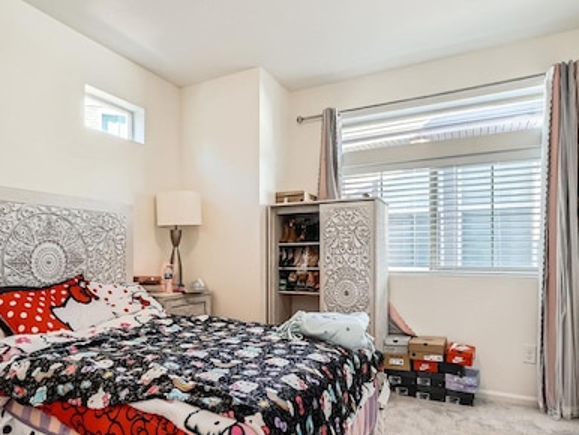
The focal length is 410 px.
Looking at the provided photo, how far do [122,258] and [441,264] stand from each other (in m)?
2.51

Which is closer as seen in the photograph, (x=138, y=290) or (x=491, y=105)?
(x=138, y=290)

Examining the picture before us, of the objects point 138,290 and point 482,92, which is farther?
point 482,92

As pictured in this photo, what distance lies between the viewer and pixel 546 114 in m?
3.07

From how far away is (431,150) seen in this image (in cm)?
348

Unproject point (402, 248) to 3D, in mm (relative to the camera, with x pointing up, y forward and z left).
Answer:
(-285, 3517, -941)

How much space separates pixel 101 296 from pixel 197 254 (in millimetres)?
1278

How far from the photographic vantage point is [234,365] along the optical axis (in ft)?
4.83

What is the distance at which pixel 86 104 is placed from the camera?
296 centimetres

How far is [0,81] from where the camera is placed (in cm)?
236

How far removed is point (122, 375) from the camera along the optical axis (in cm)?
128

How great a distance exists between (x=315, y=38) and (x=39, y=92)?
1.90 metres

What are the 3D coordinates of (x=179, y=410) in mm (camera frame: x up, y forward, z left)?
(-561, 1098, 322)

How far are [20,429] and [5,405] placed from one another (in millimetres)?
124

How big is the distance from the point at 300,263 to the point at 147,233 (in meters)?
1.33

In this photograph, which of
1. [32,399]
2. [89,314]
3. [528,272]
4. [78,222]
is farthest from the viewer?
[528,272]

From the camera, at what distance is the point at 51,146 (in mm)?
2606

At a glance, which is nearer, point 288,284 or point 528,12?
point 528,12

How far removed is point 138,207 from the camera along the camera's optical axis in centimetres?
327

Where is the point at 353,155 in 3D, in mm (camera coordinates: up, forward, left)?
(524, 3765, -546)

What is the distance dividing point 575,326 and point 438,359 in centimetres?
89

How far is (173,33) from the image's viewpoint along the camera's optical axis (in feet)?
9.71

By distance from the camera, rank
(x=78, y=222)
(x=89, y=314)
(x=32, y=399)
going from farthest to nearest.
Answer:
(x=78, y=222), (x=89, y=314), (x=32, y=399)
